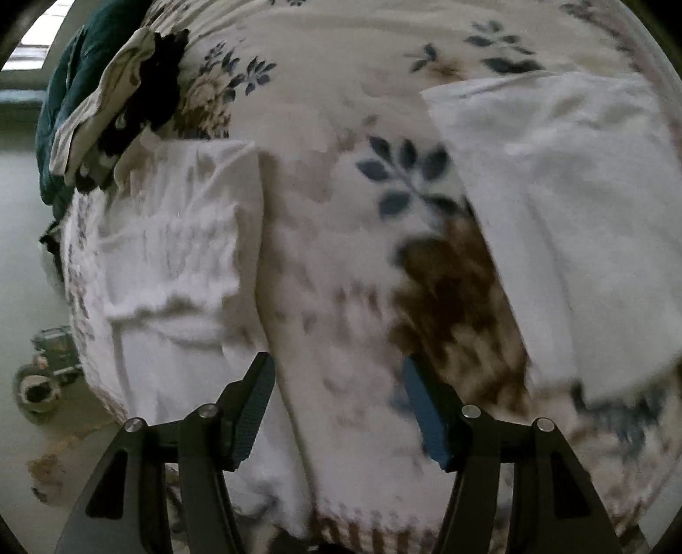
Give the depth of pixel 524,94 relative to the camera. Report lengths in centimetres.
It's roughly 9.8 centimetres from the lens.
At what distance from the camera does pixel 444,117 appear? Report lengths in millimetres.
That's 120 millimetres.
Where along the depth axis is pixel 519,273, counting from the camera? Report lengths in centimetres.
Pixel 519,273 sits about 11.5 centimetres away.
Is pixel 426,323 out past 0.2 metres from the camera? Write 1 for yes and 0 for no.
0
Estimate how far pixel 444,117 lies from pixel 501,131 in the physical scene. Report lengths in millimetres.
I get 32 millimetres.
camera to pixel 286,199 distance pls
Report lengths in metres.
Pixel 286,199 sits about 0.160 metres away.
